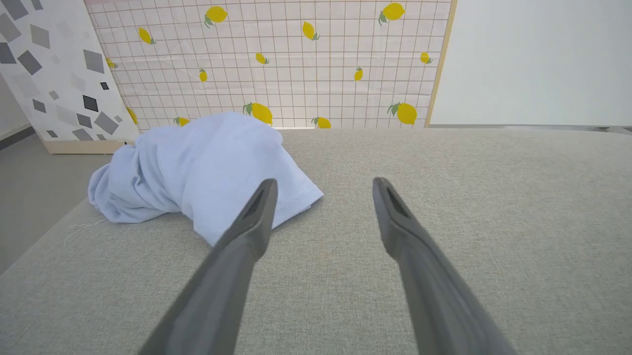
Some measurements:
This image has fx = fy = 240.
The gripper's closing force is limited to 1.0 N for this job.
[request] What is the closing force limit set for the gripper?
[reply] The closing force limit is 1.0 N.
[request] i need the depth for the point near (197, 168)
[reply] 25.8 centimeters
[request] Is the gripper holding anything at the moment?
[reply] No, it's empty
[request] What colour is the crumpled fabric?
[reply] Pale blue
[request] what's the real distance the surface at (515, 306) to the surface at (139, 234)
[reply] 37.5 centimeters
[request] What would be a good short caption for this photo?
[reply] Crumpled cloth before a robot gripper
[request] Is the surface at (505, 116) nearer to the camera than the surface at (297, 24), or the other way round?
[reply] The surface at (297, 24)
